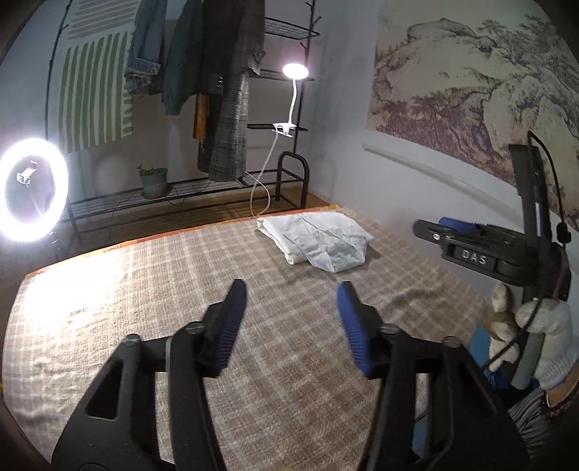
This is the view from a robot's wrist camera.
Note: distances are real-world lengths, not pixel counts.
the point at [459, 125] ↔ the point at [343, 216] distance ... 743 mm
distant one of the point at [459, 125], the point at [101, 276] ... the point at [459, 125]
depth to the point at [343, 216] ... 672 mm
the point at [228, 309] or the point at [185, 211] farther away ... the point at [185, 211]
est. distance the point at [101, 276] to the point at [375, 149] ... 1352 mm
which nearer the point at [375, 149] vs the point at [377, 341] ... the point at [377, 341]
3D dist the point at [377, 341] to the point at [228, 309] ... 62 mm
